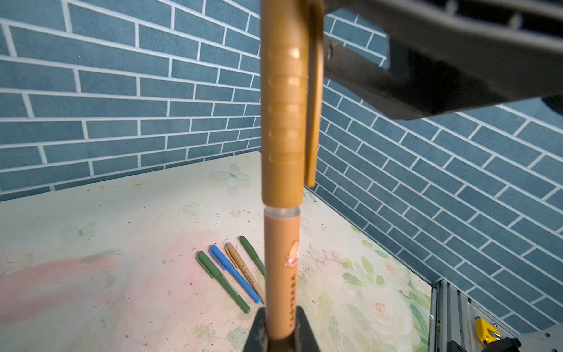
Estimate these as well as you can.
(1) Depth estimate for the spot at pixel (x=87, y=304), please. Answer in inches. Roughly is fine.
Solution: 11in
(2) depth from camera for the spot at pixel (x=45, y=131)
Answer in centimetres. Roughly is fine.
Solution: 34cm
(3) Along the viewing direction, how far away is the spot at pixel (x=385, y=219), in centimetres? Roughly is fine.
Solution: 67cm
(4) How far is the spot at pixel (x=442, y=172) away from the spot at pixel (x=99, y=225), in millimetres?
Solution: 784mm
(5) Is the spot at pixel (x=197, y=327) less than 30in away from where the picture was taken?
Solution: yes
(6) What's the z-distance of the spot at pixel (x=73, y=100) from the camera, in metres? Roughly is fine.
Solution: 0.35m
